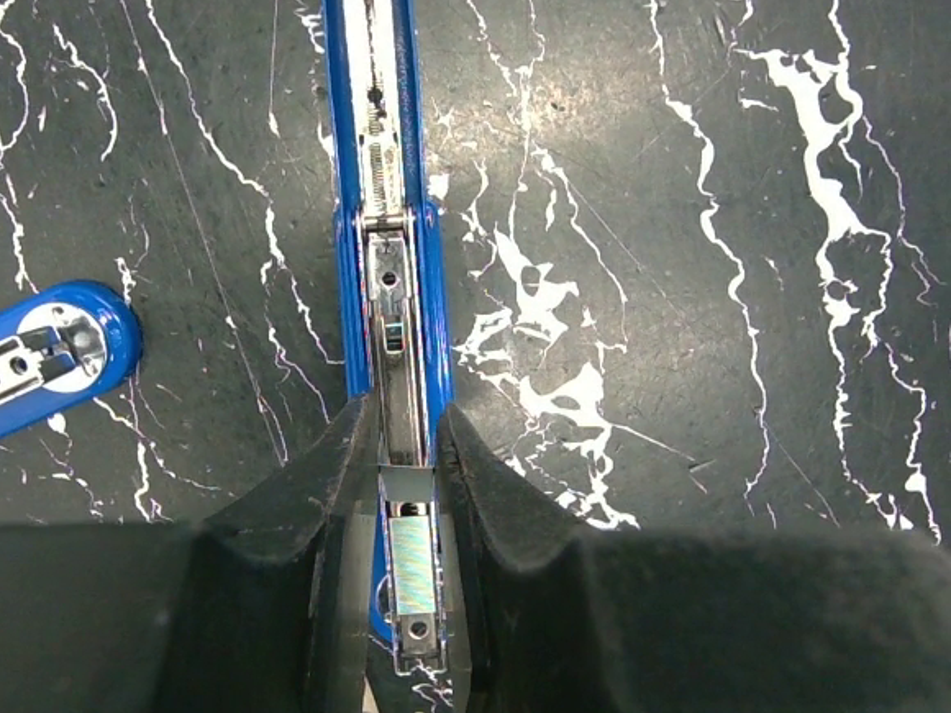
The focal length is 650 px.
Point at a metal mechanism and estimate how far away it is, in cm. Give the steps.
Pixel: (391, 304)
Endpoints: (361, 304), (420, 300)
Size in the image = √((420 - 361)² + (304 - 300)²) = 59 px
Actual size ≈ 1.7 cm
Depth = focal length × actual size / size in the image = 650 × 1.7 / 59 = 18.7 cm
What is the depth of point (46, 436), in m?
0.214
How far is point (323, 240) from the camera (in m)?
0.202
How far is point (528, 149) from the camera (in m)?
0.197
